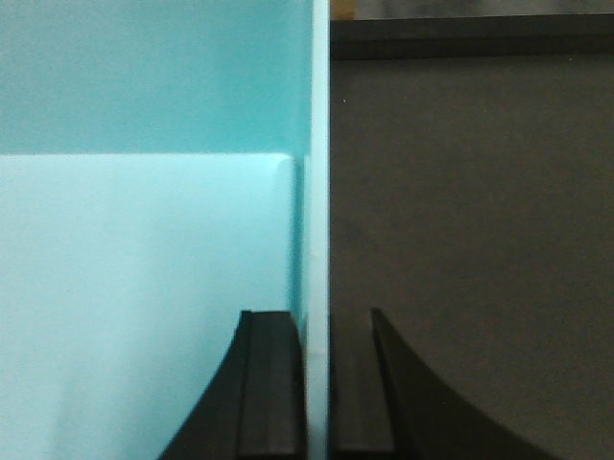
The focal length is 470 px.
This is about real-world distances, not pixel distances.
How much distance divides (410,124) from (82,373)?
0.620m

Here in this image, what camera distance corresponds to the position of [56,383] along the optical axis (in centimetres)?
21.6

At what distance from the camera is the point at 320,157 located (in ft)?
0.407

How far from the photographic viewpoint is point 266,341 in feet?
0.332

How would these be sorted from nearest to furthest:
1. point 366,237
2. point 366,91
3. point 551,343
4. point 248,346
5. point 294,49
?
point 248,346 < point 294,49 < point 551,343 < point 366,237 < point 366,91

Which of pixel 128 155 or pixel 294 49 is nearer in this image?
pixel 294 49

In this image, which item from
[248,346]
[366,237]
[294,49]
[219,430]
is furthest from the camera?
[366,237]

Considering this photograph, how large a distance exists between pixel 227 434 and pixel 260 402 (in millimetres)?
11

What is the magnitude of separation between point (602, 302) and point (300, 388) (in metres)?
0.560

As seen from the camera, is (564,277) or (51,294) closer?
(51,294)

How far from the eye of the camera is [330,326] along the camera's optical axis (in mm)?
109

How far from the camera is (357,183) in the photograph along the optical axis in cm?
66.4

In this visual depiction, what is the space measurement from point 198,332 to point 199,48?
12.9cm

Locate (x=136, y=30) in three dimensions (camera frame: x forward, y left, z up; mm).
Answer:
(198, 71, 76)

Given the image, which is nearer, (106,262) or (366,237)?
(106,262)

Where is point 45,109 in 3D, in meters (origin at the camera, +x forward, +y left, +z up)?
(0.234, 0.128, 0.051)

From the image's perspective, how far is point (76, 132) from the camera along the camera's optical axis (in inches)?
9.55

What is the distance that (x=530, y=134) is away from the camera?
0.704m

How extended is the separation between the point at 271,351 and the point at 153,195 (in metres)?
0.158

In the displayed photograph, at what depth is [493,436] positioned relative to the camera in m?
0.071

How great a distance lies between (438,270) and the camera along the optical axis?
0.568 m

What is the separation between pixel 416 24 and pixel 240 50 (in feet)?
2.065

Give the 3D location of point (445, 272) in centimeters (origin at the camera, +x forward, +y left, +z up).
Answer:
(56.4, -16.5, -7.1)
